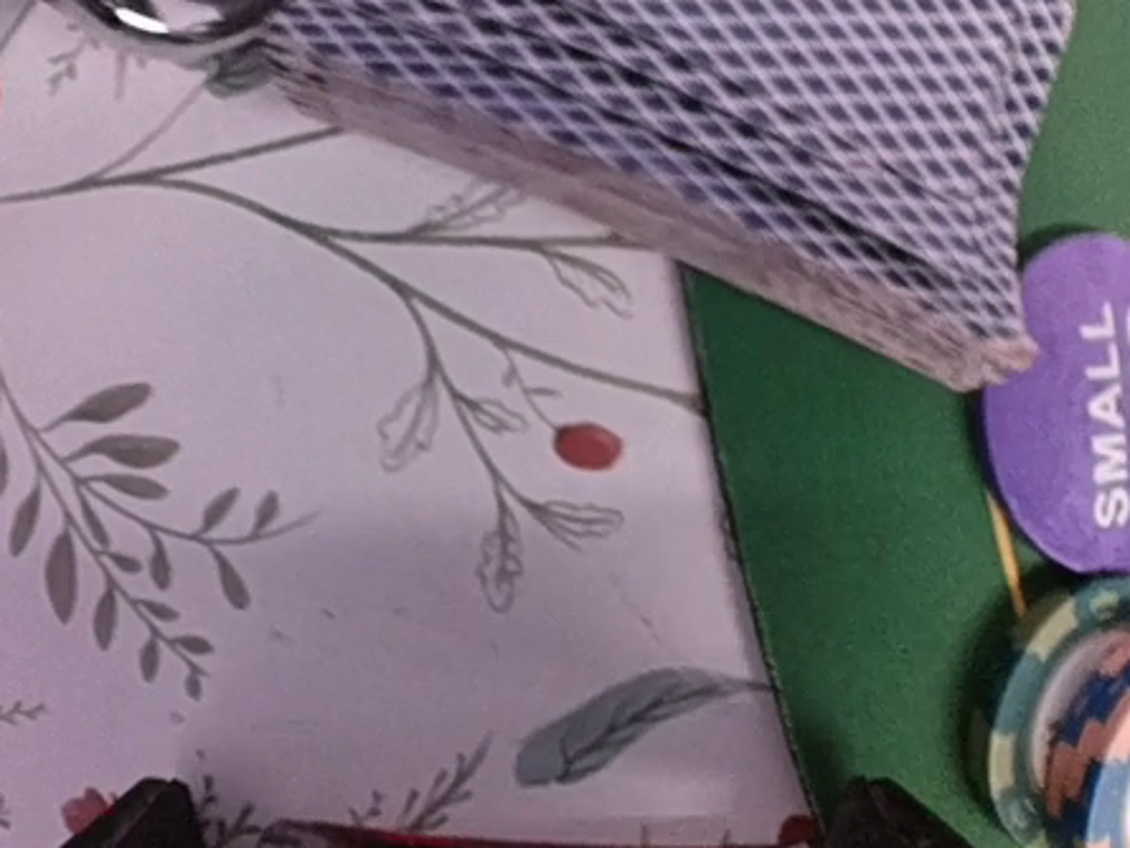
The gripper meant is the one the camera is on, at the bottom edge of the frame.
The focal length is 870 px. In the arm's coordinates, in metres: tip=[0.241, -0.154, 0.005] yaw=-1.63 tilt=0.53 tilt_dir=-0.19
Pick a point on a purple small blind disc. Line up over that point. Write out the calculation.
Purple small blind disc: pixel (1105, 440)
Going straight down, the gripper lands at: (514, 830)
Offset right in the image ≈ 0.078 m
Offset up in the image ≈ 0.045 m
Image right, in the arm's axes = (cos(yaw), sin(yaw)) = (cos(-1.63), sin(-1.63)) = (-0.059, -0.998)
Image up, in the arm's axes = (-sin(yaw), cos(yaw)) = (0.998, -0.059)
Move = offset right × image right + offset up × image up = 0.078 × (-0.059, -0.998) + 0.045 × (0.998, -0.059) = (0.040, -0.080) m
Goal = tip + move = (0.241, -0.154) + (0.040, -0.080) = (0.281, -0.234) m
Distance to move = √(0.040² + (-0.080)²) = 0.089 m
Lined up already (within 0.02 m)? 0.089 ≥ 0.02, so no
